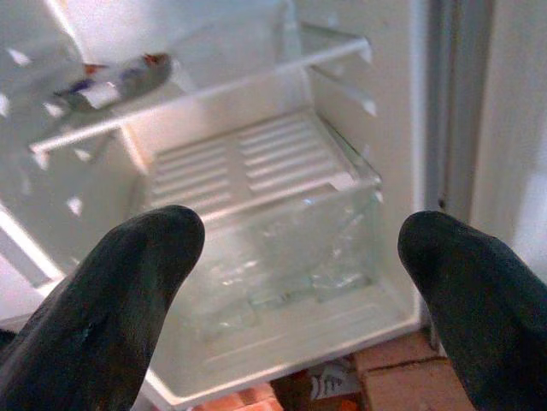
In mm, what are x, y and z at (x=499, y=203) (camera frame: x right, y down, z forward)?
(167, -1, 260)

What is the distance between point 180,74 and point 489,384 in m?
0.424

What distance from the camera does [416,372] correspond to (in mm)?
523

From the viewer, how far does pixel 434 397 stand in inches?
19.33

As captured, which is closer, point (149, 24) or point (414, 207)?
point (414, 207)

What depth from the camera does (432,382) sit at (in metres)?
0.506

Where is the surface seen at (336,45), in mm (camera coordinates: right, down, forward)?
(64, -168, 372)

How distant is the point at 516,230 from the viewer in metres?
0.248

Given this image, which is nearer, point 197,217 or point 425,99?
point 197,217

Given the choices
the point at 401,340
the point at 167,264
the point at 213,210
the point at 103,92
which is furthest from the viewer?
the point at 401,340

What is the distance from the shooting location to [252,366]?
54.3cm

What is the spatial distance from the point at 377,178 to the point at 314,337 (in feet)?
0.897

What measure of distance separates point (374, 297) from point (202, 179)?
1.112 ft

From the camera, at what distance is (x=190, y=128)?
637 mm

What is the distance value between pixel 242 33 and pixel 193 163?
214mm

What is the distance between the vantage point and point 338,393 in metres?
0.703

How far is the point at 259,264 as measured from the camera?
534 mm

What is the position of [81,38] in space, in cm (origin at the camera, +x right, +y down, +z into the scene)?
(-28.6, -24.5, 51.6)

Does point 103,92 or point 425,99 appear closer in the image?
point 425,99

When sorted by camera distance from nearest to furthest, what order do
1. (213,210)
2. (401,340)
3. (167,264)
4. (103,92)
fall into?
1. (167,264)
2. (103,92)
3. (213,210)
4. (401,340)

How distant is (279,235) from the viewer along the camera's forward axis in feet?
1.650

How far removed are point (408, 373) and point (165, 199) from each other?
0.448 m

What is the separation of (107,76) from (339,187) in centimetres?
30.8
